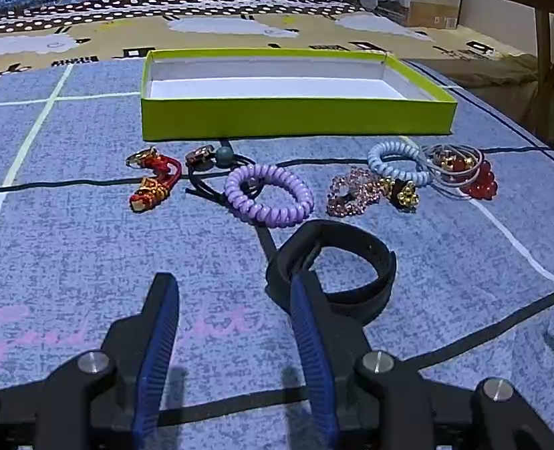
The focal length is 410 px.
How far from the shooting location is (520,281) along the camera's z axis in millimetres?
201

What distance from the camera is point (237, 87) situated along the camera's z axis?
1.306 feet

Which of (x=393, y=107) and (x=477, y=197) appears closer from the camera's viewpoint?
(x=477, y=197)

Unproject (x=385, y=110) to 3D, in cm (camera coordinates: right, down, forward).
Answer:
(9.1, -9.2, 32.3)

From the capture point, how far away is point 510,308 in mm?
183

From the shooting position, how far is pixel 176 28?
36.68 inches

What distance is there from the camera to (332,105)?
0.309 meters

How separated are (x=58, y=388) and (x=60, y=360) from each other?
3.38 inches

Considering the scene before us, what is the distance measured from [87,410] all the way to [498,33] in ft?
5.291

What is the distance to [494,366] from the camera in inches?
6.09

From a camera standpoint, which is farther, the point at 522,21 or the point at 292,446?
the point at 522,21

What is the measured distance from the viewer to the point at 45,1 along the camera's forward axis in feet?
3.588

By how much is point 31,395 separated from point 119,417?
2.1 centimetres

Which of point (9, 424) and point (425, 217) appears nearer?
point (9, 424)

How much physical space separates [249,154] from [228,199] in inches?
2.71

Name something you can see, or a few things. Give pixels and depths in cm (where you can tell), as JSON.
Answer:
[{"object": "light blue coil band", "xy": [397, 169]}, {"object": "purple coil band", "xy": [269, 195]}, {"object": "black wristband", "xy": [345, 273], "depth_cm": 19.9}, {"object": "red knotted charm", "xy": [153, 184], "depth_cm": 23.3}, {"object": "green box", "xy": [293, 113], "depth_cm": 30.6}, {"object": "pink bead bracelet", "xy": [350, 191]}]

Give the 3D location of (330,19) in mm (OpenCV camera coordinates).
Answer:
(188, -662, 1216)

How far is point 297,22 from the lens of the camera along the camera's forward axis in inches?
44.14
